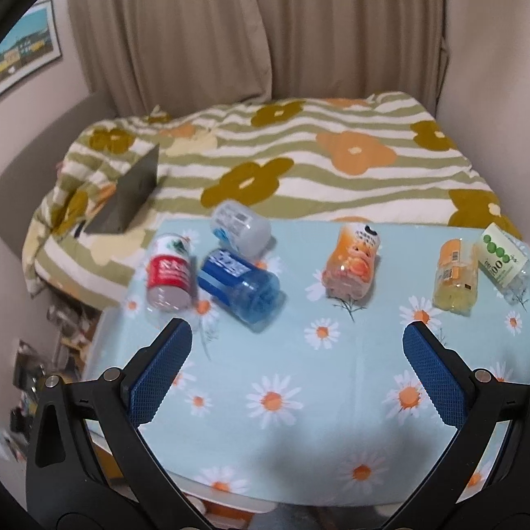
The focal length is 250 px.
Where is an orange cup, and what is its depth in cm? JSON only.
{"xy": [354, 261], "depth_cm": 27.6}
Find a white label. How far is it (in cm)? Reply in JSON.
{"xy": [241, 228], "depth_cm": 32.1}
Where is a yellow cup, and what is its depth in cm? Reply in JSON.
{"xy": [456, 277], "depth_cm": 25.5}
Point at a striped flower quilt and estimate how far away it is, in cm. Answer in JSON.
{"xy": [301, 155], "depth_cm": 77.2}
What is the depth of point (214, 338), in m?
0.288
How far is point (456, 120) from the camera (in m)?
0.981
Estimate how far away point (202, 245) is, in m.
0.380
